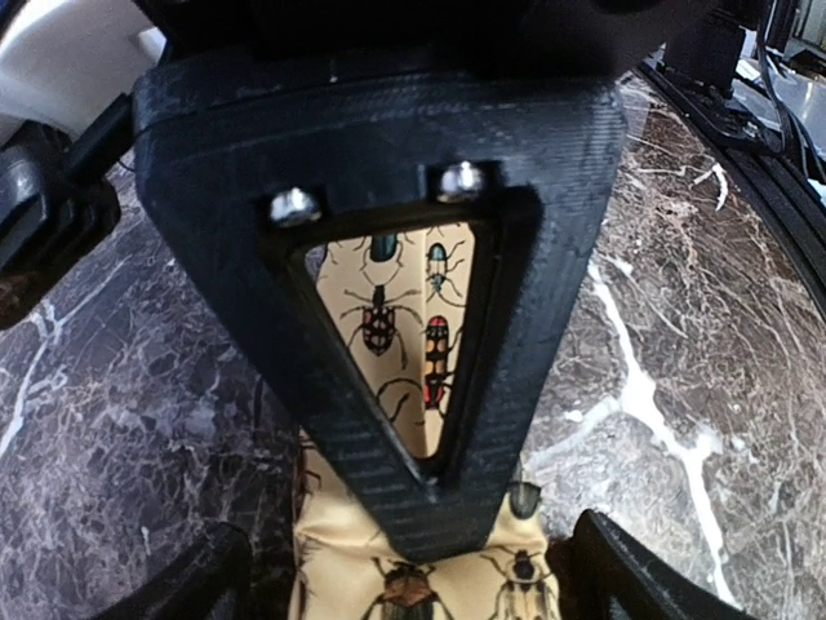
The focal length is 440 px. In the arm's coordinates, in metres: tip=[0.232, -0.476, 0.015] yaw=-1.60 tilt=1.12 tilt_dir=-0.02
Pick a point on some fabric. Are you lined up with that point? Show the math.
Fabric: pixel (333, 554)
Going straight down, the gripper lands at: (412, 546)
Gap right in the picture ≈ -0.015 m
Gap up in the picture ≈ -0.004 m
Picture right, in the arm's axes = (cos(yaw), sin(yaw)) = (cos(-1.60), sin(-1.60)) = (-0.029, -1.000)
Picture up, in the arm's axes = (-sin(yaw), cos(yaw)) = (1.000, -0.029)
Move = gap right · picture right + gap up · picture up = -0.015 · (-0.029, -1.000) + (-0.004) · (1.000, -0.029) = (-0.004, 0.015) m
New position = tip + move = (0.232, -0.476) + (-0.004, 0.015) = (0.228, -0.461) m
Distance to move = √((-0.004)² + 0.015²) = 0.016 m
Lined up (within 0.02 m)? 0.016 < 0.02, so yes
